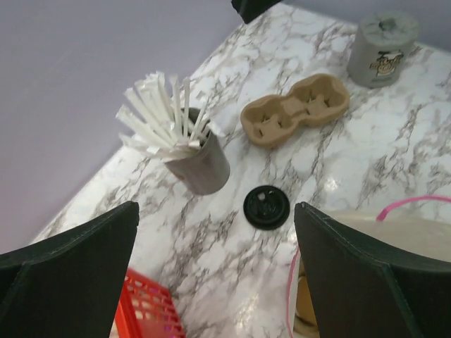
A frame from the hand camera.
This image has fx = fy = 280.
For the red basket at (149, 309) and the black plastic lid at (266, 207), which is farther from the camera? The black plastic lid.
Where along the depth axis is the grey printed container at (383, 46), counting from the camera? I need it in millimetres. 508 millimetres.
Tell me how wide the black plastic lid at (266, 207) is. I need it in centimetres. 8.8 centimetres.
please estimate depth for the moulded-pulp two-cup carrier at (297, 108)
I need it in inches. 21.6 inches.
